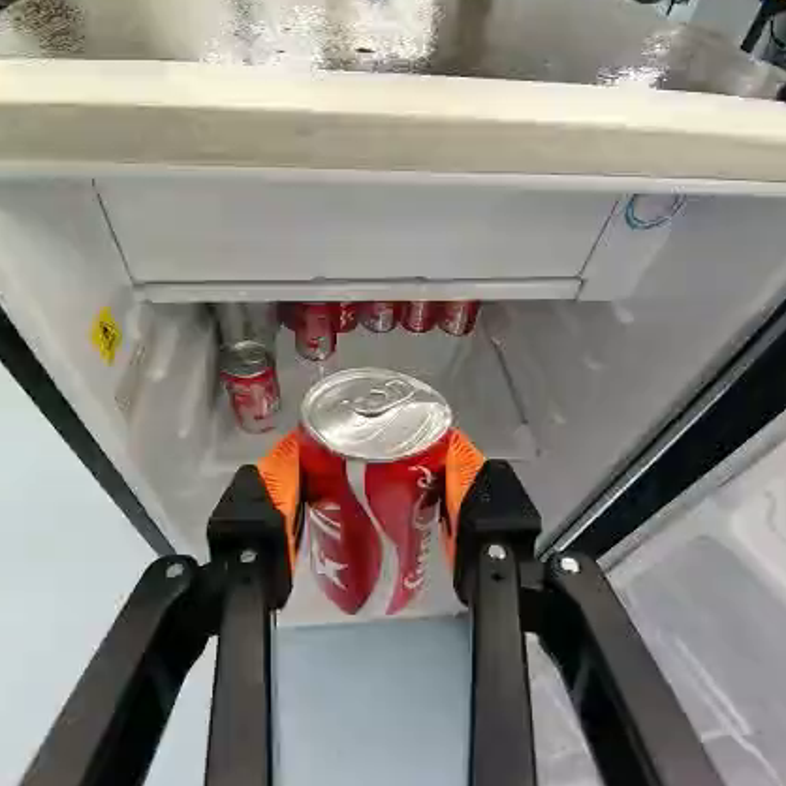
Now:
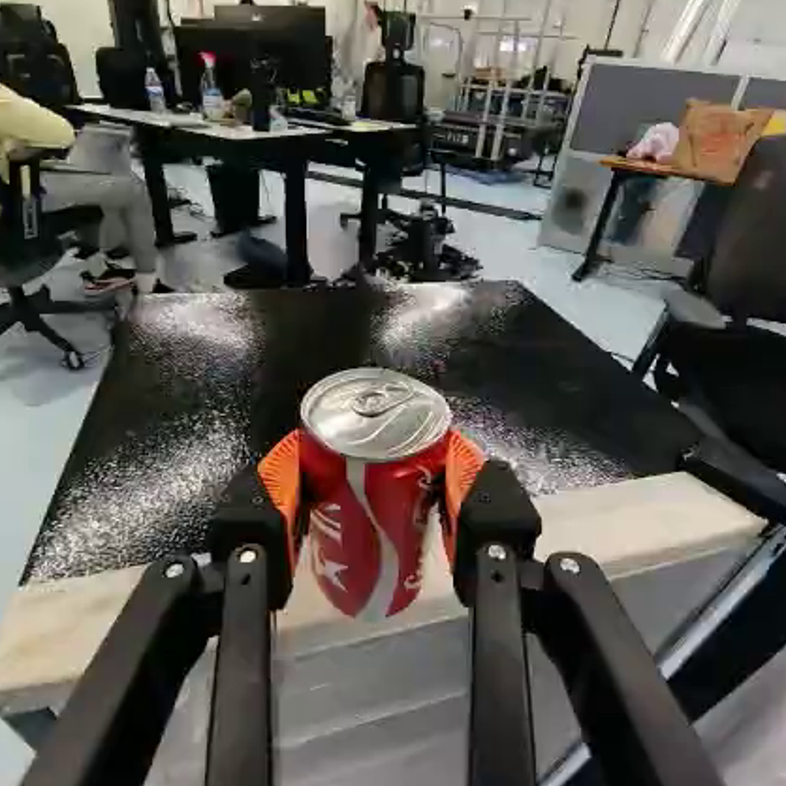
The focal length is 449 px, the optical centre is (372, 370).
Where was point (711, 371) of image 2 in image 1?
out of view
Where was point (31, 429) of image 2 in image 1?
hidden
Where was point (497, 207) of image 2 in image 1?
hidden
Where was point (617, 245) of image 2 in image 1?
hidden
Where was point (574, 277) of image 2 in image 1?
hidden
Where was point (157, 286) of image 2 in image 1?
hidden
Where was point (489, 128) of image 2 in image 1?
out of view
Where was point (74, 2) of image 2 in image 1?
out of view
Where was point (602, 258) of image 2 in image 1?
hidden
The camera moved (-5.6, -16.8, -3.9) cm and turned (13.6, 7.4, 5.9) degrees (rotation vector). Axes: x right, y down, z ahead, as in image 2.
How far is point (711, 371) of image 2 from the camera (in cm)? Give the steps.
Same point in image 1: out of view, so can't triangulate
Depth ~ 112.0 cm
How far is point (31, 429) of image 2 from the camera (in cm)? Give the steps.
Same point in image 1: hidden, so can't triangulate
Depth ~ 140.2 cm
